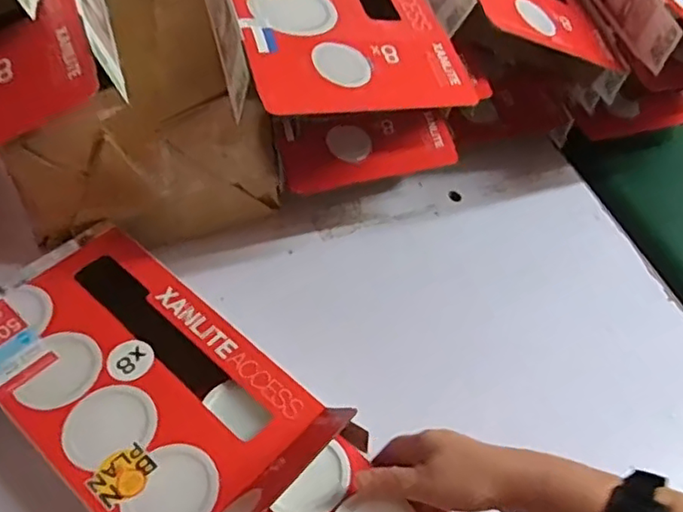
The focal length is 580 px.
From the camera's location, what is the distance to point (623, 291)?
629mm

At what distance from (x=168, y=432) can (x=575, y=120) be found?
0.603 metres

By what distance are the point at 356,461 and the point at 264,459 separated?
0.075m

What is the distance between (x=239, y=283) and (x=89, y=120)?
219mm

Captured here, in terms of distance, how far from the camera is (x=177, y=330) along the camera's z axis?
1.792 feet

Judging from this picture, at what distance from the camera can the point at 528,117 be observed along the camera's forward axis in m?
0.777

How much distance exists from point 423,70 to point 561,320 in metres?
0.310

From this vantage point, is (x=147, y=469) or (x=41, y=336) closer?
(x=147, y=469)

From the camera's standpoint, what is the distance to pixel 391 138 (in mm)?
642

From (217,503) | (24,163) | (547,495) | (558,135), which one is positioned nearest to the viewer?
(547,495)

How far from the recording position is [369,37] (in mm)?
513

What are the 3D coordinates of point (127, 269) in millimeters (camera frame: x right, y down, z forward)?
(-207, 14, 590)

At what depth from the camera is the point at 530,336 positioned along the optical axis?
2.047ft

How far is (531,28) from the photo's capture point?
569 mm

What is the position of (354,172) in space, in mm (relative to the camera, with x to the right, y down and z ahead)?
(15, -86, 624)

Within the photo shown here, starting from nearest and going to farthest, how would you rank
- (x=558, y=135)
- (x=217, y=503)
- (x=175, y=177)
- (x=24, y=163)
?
(x=217, y=503) → (x=24, y=163) → (x=175, y=177) → (x=558, y=135)

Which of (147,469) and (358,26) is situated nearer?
(147,469)

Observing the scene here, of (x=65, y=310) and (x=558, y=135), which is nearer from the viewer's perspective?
(x=65, y=310)

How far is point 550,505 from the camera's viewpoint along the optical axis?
1.218 ft

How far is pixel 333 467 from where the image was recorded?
18.45 inches

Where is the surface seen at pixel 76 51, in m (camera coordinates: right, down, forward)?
(-0.178, -0.137, 0.425)

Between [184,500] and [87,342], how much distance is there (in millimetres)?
179

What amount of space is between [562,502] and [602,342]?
0.917 ft
